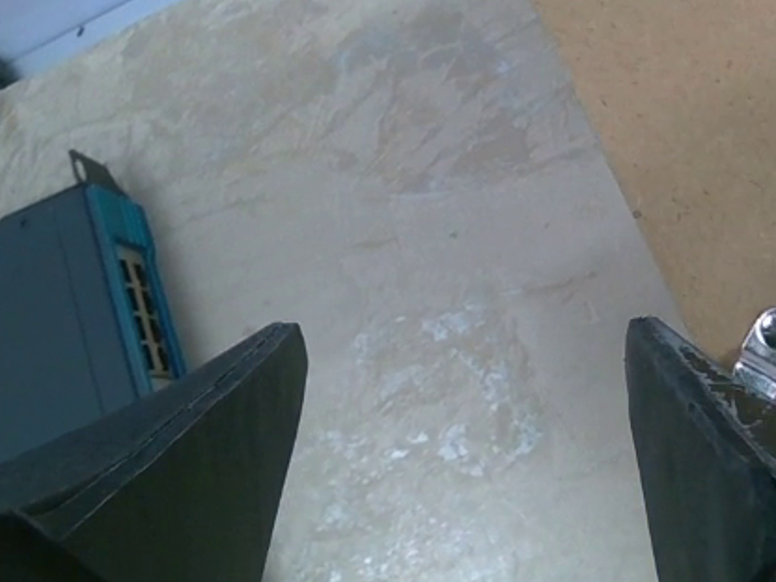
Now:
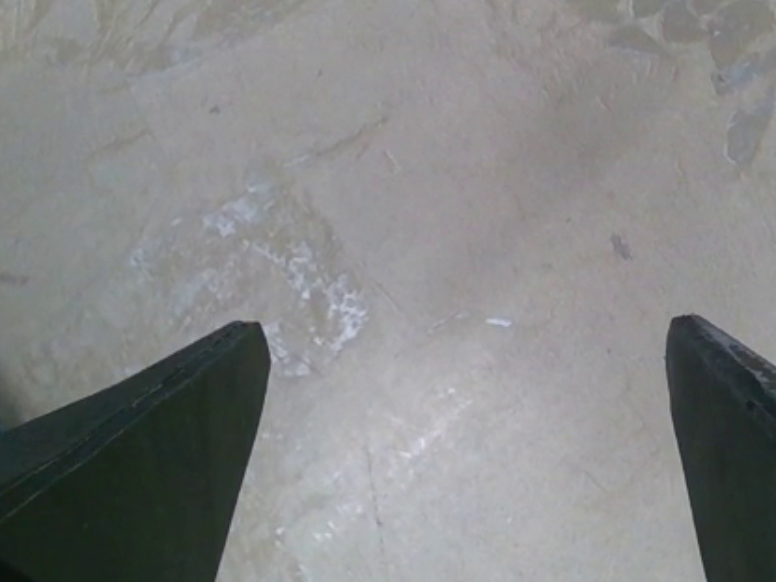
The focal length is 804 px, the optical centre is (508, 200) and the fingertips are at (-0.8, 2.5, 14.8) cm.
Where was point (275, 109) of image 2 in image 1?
[503, 245]
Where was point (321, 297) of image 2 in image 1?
[507, 412]
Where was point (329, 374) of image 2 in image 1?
[498, 480]
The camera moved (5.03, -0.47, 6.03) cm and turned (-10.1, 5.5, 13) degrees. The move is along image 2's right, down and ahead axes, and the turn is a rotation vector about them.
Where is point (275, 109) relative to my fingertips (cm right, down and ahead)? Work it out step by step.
Same point in image 1: (503, 245)
Lens distortion: small
Without the rotation = (503, 245) rotated by (10.1, -5.5, -13) degrees = (420, 113)
Disparity in x = 420 - 275 = 145 px
Pixels from centre = 420 - 508 = -88 px
Depth = (focal length * move right - pixels from centre * move ahead) / disparity = (804 * 5.03 - (-88) * 6.03) / 145 = (4044.12 - (-530.64)) / 145 = 4574.76 / 145 = 31.6 cm
Right of the camera = (x - centre x) * depth / focal length = (275 - 508) * 31.6 / 804 = -9.2 cm
Down from the camera = (y - centre y) * depth / focal length = (109 - 200) * 31.6 / 804 = -3.6 cm
Offset = (right, down, depth) - fingertips = (-9.2, -3.6, 31.6) - (-0.8, 2.5, 14.8) = (-8.4, -6.1, 16.8) cm
Would closing now pinch that exact spot? no
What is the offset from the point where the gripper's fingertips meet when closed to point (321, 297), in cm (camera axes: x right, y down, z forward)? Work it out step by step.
Same point in image 1: (507, 412)
Lens distortion: small
Without the rotation = (507, 412) rotated by (10.1, -5.5, -13) degrees = (462, 271)
Disparity in x = 462 - 321 = 141 px
Pixels from centre = 462 - 508 = -46 px
Depth = (focal length * move right - pixels from centre * move ahead) / disparity = (804 * 5.03 - (-46) * 6.03) / 141 = (4044.12 - (-277.38)) / 141 = 4321.5 / 141 = 30.6 cm
Right of the camera = (x - centre x) * depth / focal length = (321 - 508) * 30.6 / 804 = -7.1 cm
Down from the camera = (y - centre y) * depth / focal length = (297 - 200) * 30.6 / 804 = 3.7 cm
Offset = (right, down, depth) - fingertips = (-7.1, 3.7, 30.6) - (-0.8, 2.5, 14.8) = (-6.3, 1.2, 15.8) cm
Would closing now pinch that exact spot? no
